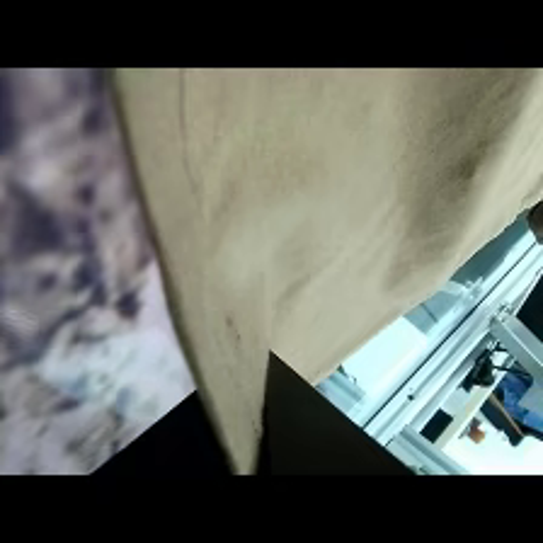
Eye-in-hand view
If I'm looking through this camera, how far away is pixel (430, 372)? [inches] 19.8
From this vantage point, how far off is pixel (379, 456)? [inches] 4.1
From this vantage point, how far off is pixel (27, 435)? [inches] 4.8
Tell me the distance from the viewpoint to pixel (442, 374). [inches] 20.5
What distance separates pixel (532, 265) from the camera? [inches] 22.0
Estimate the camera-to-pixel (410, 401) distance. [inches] 19.4
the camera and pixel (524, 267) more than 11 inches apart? Yes
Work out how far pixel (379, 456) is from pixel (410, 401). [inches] 16.2
